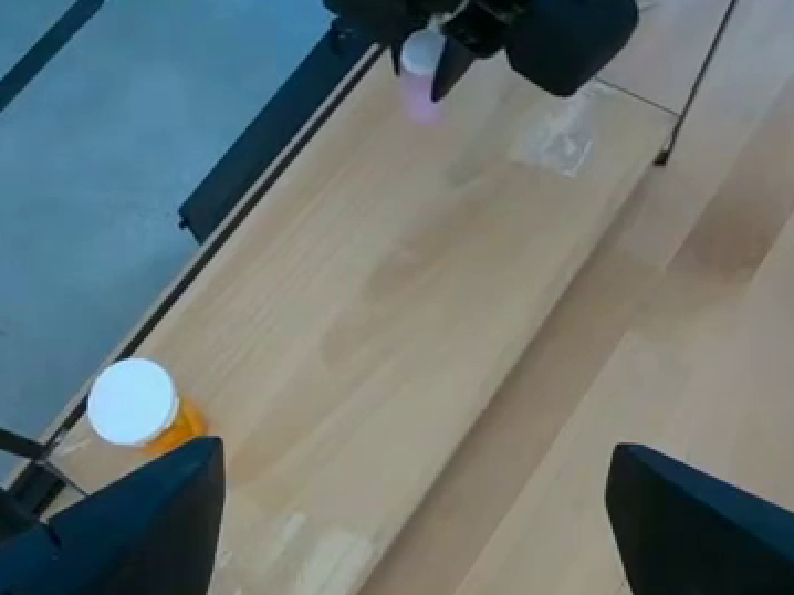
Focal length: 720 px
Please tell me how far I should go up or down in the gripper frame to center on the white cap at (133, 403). down 9.3 centimetres
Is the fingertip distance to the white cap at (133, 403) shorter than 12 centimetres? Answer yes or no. no
